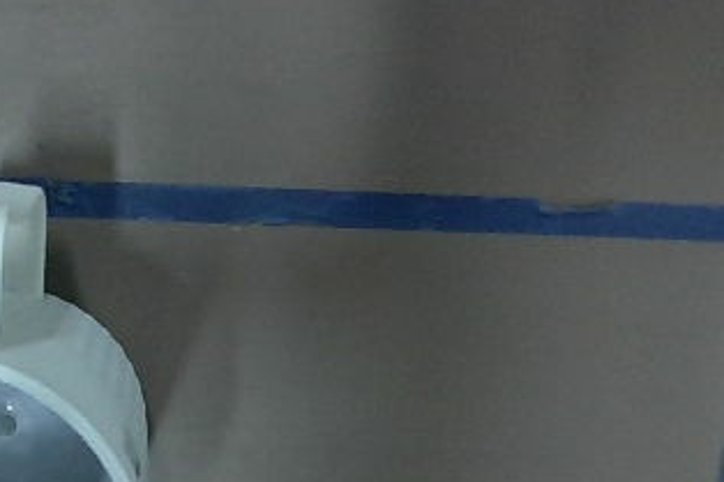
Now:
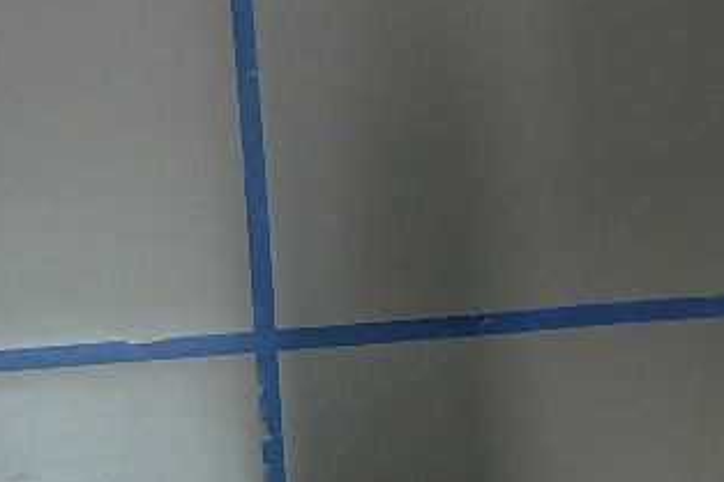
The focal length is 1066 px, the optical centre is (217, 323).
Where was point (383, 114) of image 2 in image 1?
out of view
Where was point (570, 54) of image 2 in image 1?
out of view
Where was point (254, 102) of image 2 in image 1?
out of view
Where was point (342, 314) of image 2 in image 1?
out of view
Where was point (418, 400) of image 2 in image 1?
out of view
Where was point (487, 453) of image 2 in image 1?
out of view
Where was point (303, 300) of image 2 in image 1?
out of view
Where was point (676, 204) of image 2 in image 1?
out of view
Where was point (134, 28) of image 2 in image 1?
out of view
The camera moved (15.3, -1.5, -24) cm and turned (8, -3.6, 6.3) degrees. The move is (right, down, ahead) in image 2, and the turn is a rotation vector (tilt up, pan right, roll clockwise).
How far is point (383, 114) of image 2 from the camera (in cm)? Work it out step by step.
Same point in image 1: out of view, so can't triangulate
Estimated depth ≈ 48.3 cm
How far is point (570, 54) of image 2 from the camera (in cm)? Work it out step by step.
Same point in image 1: out of view, so can't triangulate
Estimated depth ≈ 48.0 cm
